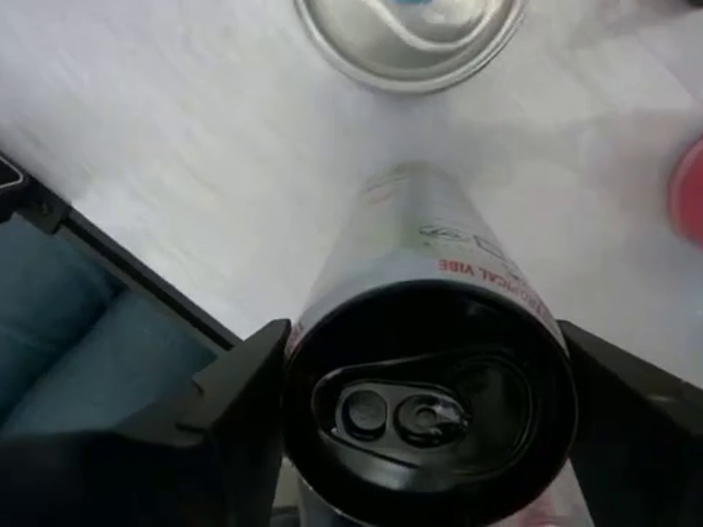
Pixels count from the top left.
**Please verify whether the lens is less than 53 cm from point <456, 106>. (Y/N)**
Y

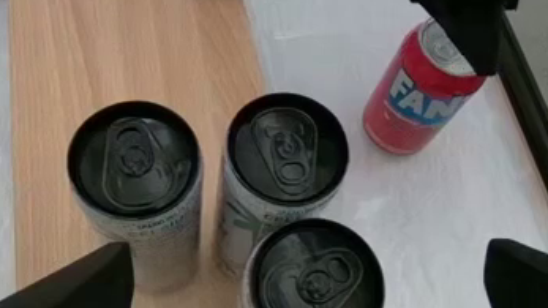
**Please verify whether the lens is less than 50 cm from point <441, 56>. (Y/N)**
Y

